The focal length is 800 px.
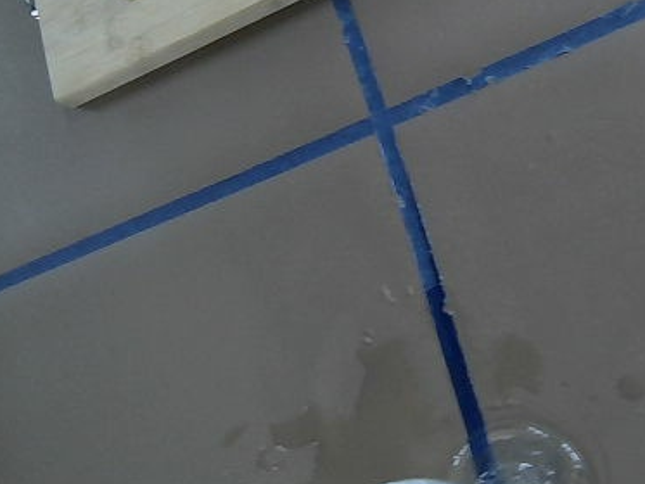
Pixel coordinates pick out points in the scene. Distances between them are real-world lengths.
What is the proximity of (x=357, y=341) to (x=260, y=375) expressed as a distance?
6.0 cm

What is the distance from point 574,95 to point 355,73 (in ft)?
0.39

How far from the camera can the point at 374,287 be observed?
0.41 metres

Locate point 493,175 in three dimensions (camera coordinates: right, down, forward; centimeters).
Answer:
(8.5, -3.3, 38.9)

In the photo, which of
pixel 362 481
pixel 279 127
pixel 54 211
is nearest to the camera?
pixel 362 481

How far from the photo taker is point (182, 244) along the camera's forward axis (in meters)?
0.47

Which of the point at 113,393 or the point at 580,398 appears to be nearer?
the point at 580,398

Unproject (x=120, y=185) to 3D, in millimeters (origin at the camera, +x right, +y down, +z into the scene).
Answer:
(-121, -34, 489)

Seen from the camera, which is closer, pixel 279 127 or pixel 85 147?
pixel 279 127

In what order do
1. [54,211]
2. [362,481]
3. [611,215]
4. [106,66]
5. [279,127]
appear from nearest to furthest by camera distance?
[611,215], [362,481], [279,127], [106,66], [54,211]

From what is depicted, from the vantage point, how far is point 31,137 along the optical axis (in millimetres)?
520

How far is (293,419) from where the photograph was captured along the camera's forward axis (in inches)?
16.96

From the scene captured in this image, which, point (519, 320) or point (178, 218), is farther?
point (178, 218)

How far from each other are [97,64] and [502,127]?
245 mm

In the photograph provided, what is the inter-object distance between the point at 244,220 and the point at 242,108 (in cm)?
6.4

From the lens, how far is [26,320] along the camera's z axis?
51.3cm

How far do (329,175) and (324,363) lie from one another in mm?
99

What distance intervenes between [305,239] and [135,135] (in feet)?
0.43

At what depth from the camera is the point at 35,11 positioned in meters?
0.51

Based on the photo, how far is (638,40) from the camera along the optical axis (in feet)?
1.19

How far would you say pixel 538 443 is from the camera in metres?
0.38

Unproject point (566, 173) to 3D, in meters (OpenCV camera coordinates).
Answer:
(0.116, -0.032, 0.374)

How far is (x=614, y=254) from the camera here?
0.36 metres
